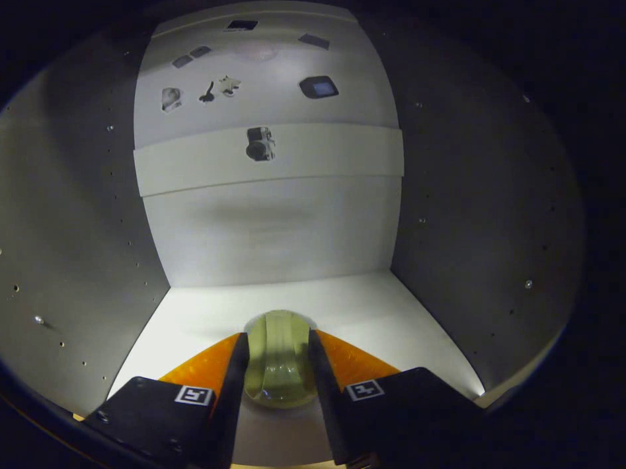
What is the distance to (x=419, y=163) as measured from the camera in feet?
0.751

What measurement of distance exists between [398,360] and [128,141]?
414mm

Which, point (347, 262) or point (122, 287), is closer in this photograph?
point (122, 287)

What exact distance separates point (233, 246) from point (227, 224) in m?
0.036

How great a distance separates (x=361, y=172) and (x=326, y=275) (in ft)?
0.560

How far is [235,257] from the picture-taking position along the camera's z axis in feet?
0.884

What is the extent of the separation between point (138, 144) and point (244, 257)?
0.227 m

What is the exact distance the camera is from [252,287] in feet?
0.938

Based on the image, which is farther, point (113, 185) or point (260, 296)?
point (260, 296)

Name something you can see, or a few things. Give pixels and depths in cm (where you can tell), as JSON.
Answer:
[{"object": "lighter horizontal band", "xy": [336, 158]}, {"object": "grey back panel", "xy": [271, 228], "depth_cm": 26.3}, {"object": "white cabinet floor", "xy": [375, 314], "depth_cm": 23.9}]

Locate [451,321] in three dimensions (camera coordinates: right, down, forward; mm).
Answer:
(158, 104, 185)

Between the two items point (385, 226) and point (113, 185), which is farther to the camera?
point (385, 226)

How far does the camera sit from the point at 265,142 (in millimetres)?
220

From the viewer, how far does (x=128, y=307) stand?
15.7 cm

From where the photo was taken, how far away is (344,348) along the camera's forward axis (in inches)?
4.40

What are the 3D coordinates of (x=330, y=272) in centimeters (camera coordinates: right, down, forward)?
(2.7, 6.3, 31.2)

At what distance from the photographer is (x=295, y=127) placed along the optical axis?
221 mm

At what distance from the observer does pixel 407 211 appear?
10.82 inches
